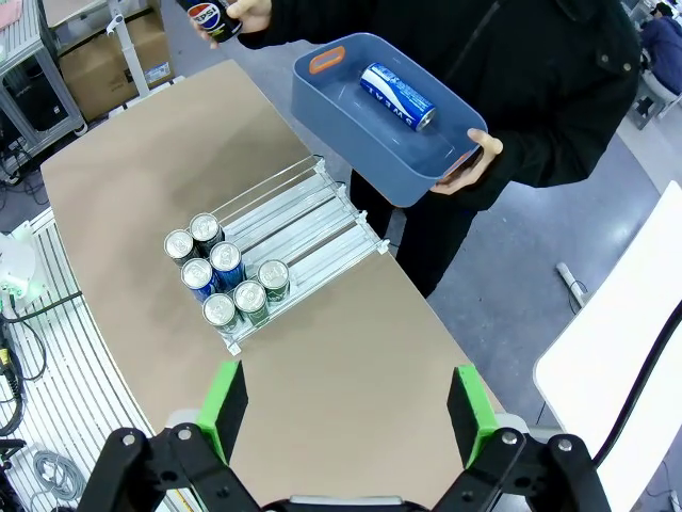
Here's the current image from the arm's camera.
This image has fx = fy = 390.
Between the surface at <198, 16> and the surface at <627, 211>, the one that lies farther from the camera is the surface at <627, 211>.
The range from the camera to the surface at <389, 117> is 62 cm.
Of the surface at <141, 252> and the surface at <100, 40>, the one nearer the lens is the surface at <141, 252>.
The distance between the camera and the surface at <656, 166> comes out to 236 cm.
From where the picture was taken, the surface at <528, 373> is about 172 cm away.
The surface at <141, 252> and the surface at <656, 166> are 360 cm apart.
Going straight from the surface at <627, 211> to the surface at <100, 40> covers 345 cm.
